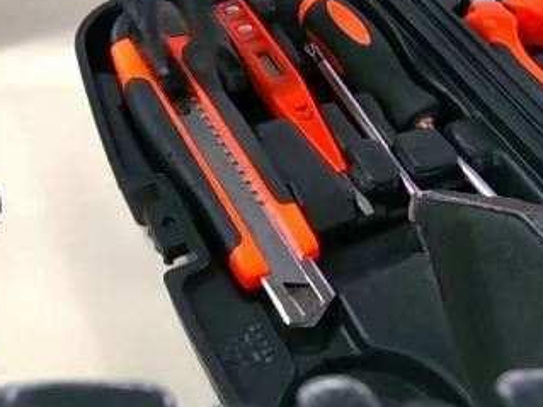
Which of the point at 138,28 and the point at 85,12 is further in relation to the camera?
the point at 85,12

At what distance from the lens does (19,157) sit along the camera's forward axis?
27.2 centimetres

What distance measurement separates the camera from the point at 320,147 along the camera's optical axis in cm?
26.5

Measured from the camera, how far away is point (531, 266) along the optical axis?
0.253 ft

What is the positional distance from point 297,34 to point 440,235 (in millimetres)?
226

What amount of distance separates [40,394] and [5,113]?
10.25 inches

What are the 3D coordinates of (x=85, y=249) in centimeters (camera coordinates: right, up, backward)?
(-7.0, -1.7, -24.9)

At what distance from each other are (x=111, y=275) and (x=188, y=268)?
0.037m

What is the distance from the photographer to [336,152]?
262mm

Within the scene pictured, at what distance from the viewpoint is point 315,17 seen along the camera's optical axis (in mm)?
303

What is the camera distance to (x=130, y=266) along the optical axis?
0.809 ft

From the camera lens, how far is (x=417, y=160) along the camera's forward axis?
25.9cm

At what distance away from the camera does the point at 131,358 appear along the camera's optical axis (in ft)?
0.740

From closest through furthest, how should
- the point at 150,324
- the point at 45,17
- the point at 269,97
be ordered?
the point at 150,324 < the point at 269,97 < the point at 45,17

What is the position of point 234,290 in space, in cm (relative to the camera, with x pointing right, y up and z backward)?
(-1.3, -2.8, -22.5)

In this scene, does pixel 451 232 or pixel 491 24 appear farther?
pixel 491 24

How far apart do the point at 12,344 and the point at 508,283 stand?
187mm

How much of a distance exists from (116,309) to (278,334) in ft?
0.196

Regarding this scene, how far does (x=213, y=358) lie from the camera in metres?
0.207

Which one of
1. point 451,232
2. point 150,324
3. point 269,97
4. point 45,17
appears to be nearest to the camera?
point 451,232

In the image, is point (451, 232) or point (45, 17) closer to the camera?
point (451, 232)

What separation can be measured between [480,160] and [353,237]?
0.056 m

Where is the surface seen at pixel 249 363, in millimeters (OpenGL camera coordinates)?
(-7, -49, -209)
